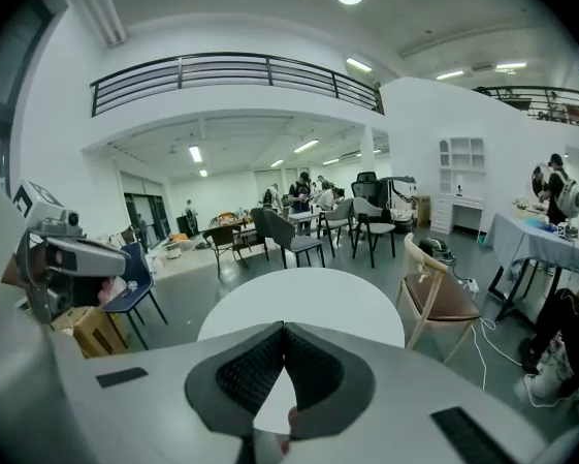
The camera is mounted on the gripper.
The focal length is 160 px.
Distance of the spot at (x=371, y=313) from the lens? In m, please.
0.36
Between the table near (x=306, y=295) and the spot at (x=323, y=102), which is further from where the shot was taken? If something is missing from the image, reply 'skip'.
spot at (x=323, y=102)
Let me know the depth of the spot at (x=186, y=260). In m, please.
3.37
